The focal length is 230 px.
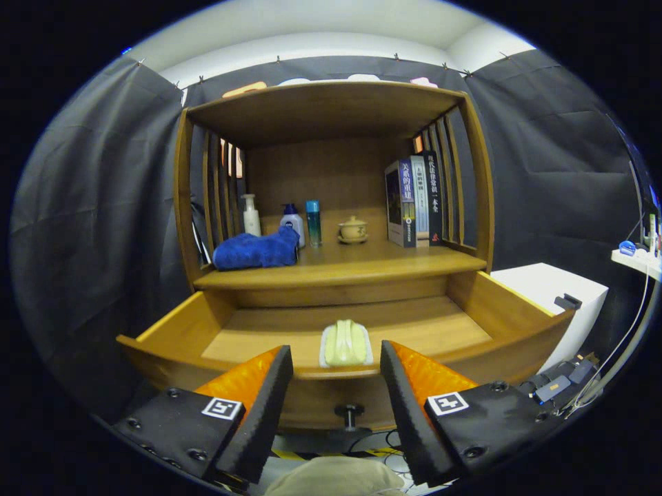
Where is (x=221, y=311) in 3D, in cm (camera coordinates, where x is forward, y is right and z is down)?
(43.8, -24.2, 15.8)

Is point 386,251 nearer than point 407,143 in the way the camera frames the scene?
Yes

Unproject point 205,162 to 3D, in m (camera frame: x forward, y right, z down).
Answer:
(0.419, -0.282, -0.225)

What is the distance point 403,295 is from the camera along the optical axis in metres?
0.504

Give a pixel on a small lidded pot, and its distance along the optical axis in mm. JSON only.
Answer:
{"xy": [352, 229], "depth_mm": 652}

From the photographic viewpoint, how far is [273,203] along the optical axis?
2.369 feet

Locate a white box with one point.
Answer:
(554, 293)

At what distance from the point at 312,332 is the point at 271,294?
15.4 centimetres

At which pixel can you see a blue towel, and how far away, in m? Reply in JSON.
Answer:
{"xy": [257, 250], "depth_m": 0.440}

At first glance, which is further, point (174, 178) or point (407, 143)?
point (407, 143)

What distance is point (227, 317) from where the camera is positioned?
0.457m

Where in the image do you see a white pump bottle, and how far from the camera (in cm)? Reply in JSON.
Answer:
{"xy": [252, 215], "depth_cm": 64.0}

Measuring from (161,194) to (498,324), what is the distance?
139.1 centimetres

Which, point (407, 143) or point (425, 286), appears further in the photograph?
point (407, 143)

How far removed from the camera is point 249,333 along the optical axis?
1.342ft

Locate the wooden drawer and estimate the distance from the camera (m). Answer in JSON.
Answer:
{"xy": [185, 327], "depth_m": 0.306}

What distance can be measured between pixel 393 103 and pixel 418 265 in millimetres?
418

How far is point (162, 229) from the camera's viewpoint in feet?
3.002

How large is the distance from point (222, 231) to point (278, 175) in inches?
12.17

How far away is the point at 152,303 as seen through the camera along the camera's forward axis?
0.901 meters

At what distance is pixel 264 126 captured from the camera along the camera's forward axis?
0.499 meters

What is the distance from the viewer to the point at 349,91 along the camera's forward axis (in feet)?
1.137
